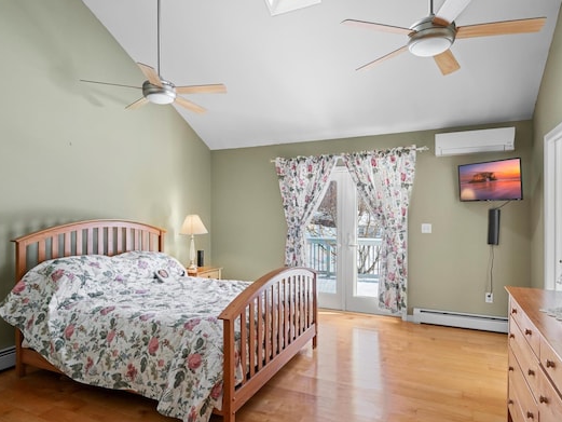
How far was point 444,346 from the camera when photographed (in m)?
3.30

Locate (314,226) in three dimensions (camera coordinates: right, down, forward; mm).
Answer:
(486, 214, 4757)

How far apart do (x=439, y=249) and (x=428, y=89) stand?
1.90 meters

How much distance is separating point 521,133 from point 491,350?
2.38m

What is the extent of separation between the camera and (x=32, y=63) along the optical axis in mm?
3074

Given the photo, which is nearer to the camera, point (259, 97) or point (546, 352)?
point (546, 352)

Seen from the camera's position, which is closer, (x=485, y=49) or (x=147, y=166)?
(x=485, y=49)

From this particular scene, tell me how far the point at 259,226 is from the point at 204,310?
2.68m

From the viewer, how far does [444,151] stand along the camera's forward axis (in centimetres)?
382

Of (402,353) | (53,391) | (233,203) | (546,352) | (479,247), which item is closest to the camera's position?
(546,352)

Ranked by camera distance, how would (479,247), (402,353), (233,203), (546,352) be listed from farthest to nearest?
1. (233,203)
2. (479,247)
3. (402,353)
4. (546,352)

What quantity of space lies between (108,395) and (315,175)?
3.26m

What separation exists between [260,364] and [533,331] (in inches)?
64.9

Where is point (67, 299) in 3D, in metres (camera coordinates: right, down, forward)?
(-1.63, 0.67, 2.64)

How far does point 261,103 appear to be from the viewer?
4.17m

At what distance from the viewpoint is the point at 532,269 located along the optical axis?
352 centimetres

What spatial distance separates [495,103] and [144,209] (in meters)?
4.23

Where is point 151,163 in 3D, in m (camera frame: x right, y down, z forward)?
(-1.63, -0.60, 4.28)

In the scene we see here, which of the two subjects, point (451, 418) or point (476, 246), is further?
point (476, 246)

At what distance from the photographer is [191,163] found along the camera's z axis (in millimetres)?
4955

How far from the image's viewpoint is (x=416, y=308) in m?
4.10

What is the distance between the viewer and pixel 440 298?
3.99m

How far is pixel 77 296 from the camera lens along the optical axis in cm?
269
